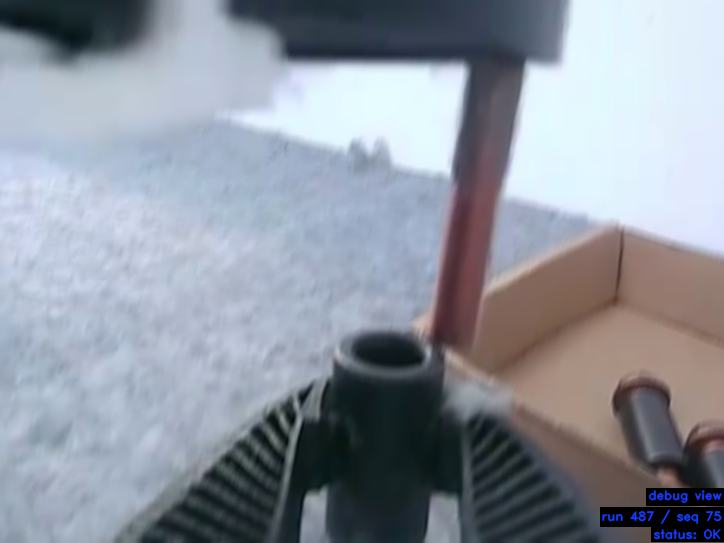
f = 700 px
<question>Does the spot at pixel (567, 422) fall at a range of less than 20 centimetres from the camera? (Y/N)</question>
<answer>N</answer>
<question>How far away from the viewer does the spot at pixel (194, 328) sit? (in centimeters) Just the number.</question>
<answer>31.1</answer>
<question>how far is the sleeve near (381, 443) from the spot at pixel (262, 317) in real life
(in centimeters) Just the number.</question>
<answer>20.9</answer>
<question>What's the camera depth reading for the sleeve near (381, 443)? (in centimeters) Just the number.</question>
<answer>11.6</answer>
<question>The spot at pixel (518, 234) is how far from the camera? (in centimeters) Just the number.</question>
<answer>41.4</answer>
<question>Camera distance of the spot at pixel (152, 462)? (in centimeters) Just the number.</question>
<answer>23.5</answer>
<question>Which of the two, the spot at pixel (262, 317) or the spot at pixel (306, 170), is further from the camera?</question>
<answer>spot at pixel (306, 170)</answer>
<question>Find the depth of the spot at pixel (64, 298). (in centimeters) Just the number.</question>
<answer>33.2</answer>
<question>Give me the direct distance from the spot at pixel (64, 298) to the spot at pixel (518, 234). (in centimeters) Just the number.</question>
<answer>24.4</answer>
